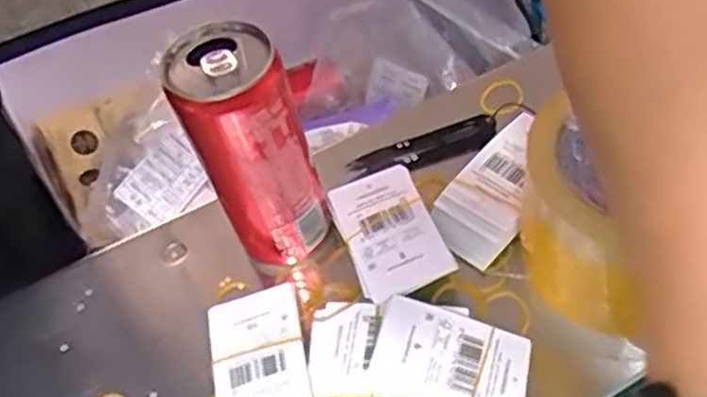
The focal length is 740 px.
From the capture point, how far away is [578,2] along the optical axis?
8.56 inches

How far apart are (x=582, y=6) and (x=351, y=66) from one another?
513mm

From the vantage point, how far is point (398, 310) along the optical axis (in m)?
0.40

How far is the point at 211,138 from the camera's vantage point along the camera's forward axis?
376mm

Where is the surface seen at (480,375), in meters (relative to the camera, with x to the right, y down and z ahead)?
(0.067, 0.092, 0.383)

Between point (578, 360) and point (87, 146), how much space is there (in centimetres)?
52.4

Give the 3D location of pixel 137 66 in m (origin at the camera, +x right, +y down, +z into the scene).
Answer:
(-0.204, -0.128, 0.748)

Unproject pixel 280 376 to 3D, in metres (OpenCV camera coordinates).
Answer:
(-0.036, 0.094, 0.404)

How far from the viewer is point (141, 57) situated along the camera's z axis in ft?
2.46

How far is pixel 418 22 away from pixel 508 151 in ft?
0.82

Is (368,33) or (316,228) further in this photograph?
(368,33)

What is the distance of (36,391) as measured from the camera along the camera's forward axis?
17.11 inches

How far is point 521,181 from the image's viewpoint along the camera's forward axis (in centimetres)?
44.1

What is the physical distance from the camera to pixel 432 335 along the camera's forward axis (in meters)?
0.39

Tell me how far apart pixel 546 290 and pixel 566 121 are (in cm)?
9.4

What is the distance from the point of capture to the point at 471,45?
654 mm

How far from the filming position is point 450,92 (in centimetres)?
62.1

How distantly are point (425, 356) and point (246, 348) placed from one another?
0.330ft

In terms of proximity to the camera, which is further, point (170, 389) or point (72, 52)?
point (72, 52)

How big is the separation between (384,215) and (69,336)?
0.19 meters
